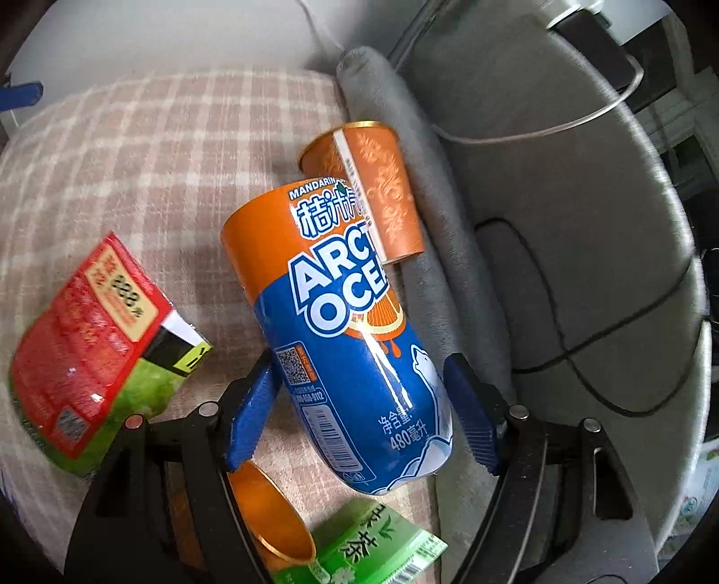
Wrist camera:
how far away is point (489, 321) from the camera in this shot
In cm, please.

15.8 centimeters or so.

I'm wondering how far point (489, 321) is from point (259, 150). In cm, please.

~19.4 centimeters

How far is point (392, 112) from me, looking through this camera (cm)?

Close to 18.2 centimeters.

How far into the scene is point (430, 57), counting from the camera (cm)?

That's 20.1 centimeters.

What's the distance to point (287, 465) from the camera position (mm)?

Approximately 129 millimeters.

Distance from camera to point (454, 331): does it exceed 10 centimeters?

Yes

